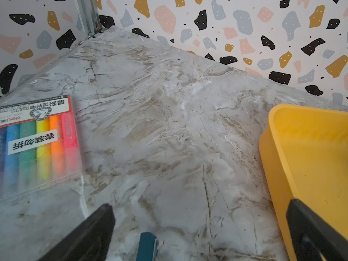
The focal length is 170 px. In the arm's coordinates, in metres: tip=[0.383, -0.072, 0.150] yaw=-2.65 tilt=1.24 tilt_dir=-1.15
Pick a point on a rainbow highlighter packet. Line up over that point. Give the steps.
Rainbow highlighter packet: at (31, 139)
Going straight down, the gripper lands at: (171, 250)
Gap right in the image ≈ -0.190 m
Gap up in the image ≈ 0.101 m
Image right, in the arm's axes = (cos(yaw), sin(yaw)) = (cos(-2.65), sin(-2.65)) = (-0.882, -0.472)
Image up, in the arm's axes = (-sin(yaw), cos(yaw)) = (0.472, -0.882)
Move = gap right * image right + gap up * image up = -0.190 * (-0.882, -0.472) + 0.101 * (0.472, -0.882) = (0.215, 0.001) m
Goal = tip + move = (0.383, -0.072) + (0.215, 0.001) = (0.598, -0.071) m
Length of the move = sqrt(0.215^2 + 0.001^2) = 0.215 m
Already lined up (within 0.02 m)? 0.215 >= 0.02, so no
